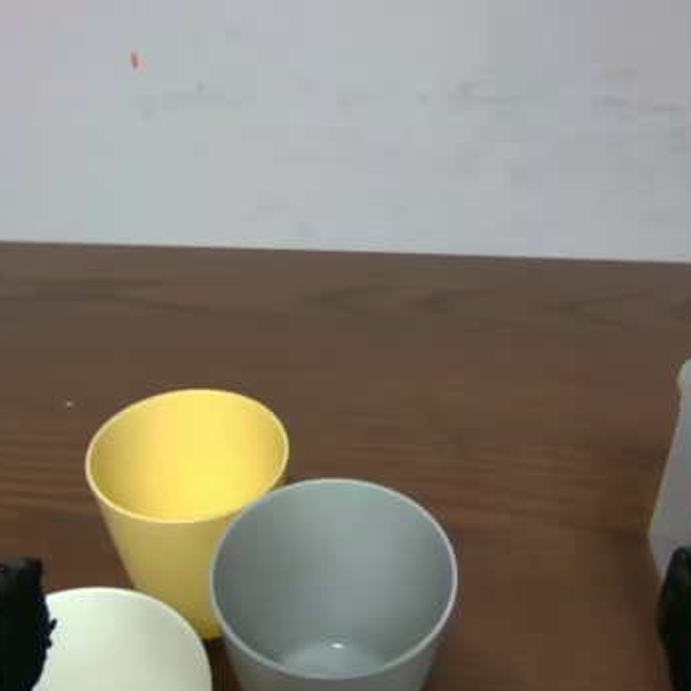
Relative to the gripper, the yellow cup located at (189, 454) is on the left.
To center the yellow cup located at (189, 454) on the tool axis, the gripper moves 0.067 m left and 0.091 m down.
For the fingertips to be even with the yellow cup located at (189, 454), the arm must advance 0.165 m.
